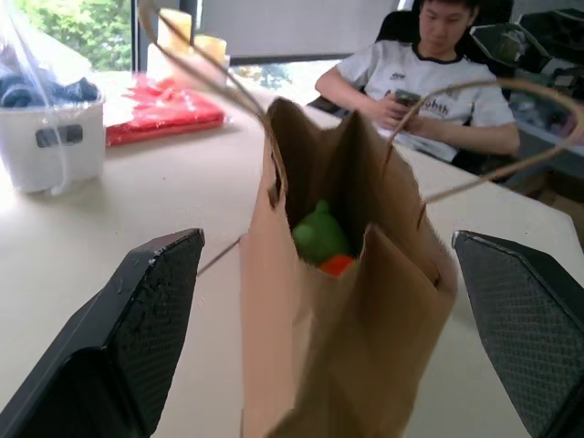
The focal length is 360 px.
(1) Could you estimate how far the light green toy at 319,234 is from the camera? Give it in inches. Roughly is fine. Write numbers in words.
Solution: Eleven inches
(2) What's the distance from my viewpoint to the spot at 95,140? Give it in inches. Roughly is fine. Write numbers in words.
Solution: Fourteen inches
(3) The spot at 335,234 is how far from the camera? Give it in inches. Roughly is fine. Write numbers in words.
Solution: Eleven inches
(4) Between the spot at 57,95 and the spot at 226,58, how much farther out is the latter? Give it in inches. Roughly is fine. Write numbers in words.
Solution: Thirteen inches
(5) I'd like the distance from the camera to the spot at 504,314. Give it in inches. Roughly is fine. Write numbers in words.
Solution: Three inches
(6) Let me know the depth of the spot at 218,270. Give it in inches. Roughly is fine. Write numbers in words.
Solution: Twelve inches
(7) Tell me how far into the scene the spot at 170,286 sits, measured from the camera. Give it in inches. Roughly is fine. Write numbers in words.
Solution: Three inches
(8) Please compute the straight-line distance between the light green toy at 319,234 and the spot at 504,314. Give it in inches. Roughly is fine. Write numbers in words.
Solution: Eight inches
